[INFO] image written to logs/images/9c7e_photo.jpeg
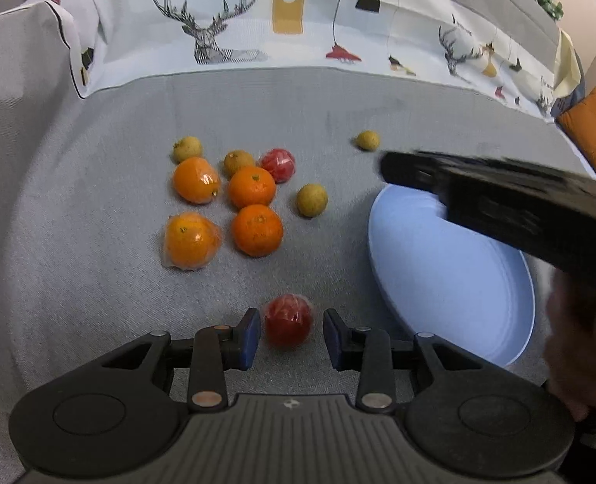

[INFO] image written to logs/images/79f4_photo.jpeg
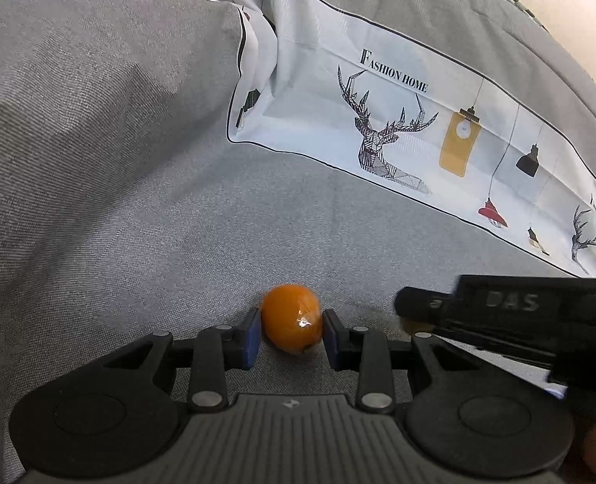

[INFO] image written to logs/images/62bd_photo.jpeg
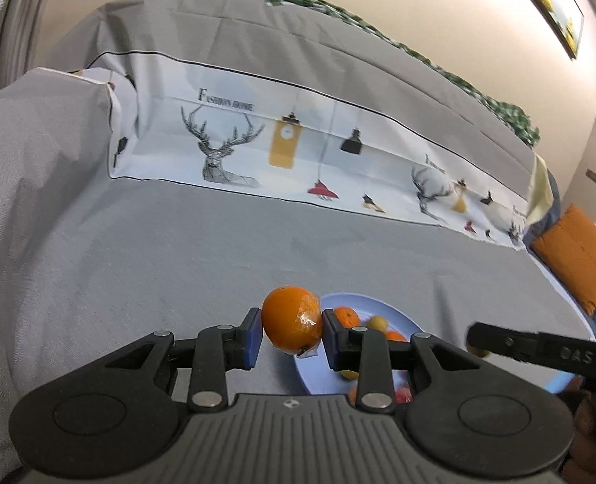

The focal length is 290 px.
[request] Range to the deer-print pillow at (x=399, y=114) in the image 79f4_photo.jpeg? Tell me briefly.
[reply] It's roughly 16.9 inches from the lens.
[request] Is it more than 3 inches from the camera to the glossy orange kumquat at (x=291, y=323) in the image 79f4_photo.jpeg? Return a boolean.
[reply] True
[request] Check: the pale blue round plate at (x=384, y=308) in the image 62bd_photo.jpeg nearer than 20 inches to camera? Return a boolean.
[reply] True
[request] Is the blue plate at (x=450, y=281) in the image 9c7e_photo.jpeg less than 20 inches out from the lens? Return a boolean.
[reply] True
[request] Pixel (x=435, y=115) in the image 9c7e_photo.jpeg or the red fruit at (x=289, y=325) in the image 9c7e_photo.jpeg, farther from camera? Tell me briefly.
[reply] pixel (x=435, y=115) in the image 9c7e_photo.jpeg
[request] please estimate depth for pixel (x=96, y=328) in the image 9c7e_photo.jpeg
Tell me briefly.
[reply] Roughly 6.0 inches.
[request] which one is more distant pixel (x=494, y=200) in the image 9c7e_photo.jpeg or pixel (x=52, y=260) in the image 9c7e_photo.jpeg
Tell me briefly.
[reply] It would be pixel (x=52, y=260) in the image 9c7e_photo.jpeg.
